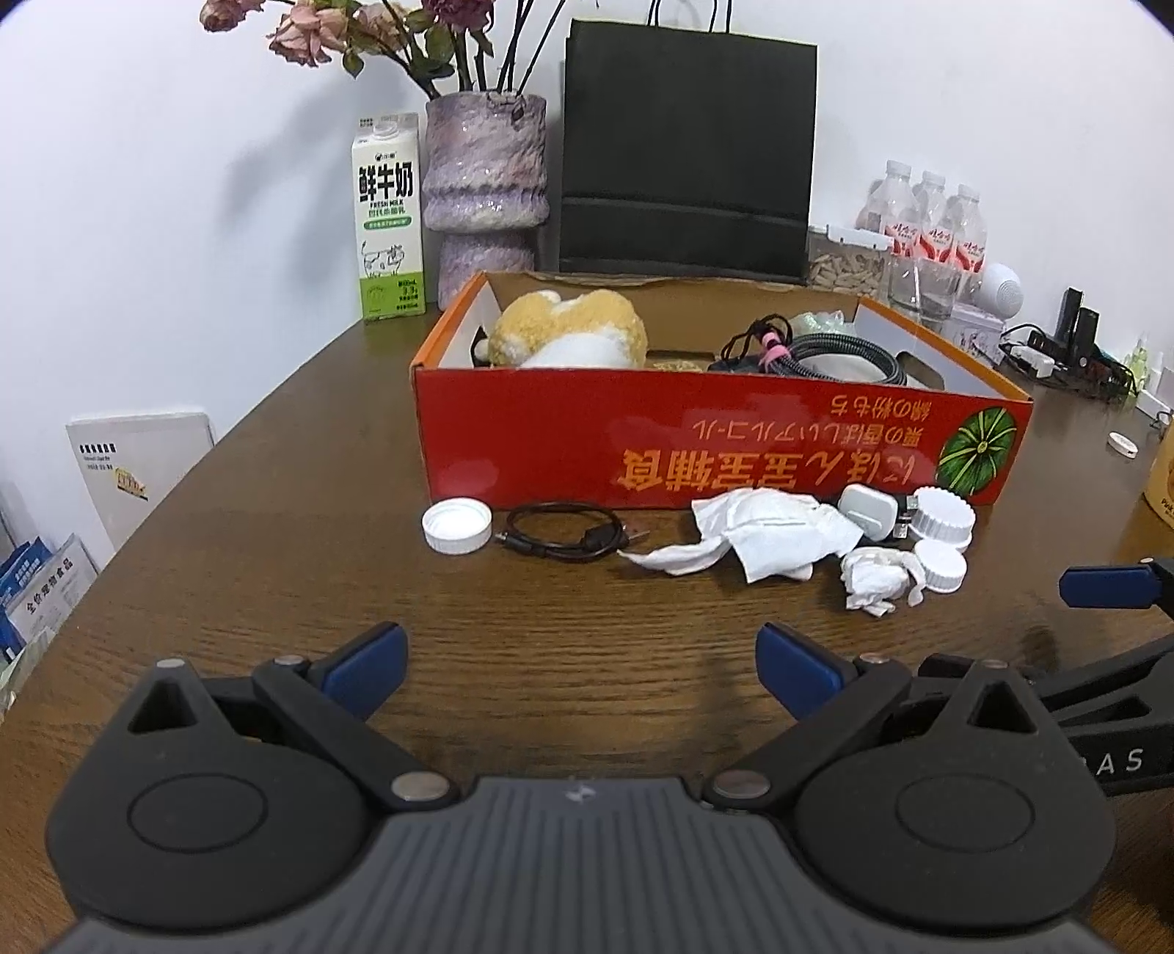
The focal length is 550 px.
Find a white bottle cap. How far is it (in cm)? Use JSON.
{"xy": [458, 525], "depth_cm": 23.0}
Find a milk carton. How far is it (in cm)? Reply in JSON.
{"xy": [385, 153], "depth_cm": 46.8}
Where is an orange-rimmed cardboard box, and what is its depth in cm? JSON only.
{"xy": [503, 435], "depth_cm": 22.9}
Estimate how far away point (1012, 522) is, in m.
0.25
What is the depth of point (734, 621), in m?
0.20
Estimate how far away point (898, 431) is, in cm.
23.4
